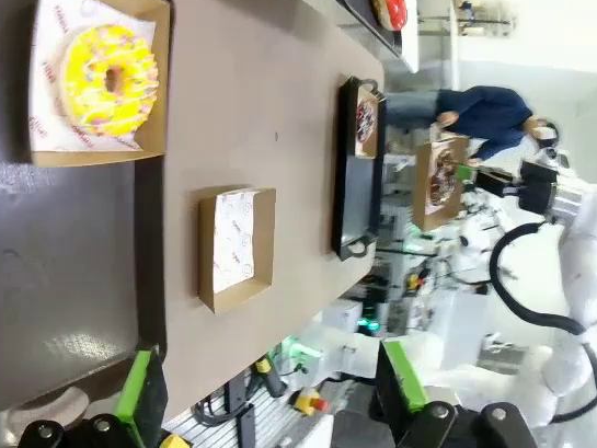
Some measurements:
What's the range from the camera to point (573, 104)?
356 cm.

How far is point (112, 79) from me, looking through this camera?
28 cm.

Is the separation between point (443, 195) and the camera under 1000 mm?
Yes.

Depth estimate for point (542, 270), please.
352 cm.

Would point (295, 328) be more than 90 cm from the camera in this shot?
No.

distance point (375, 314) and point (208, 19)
273 cm.

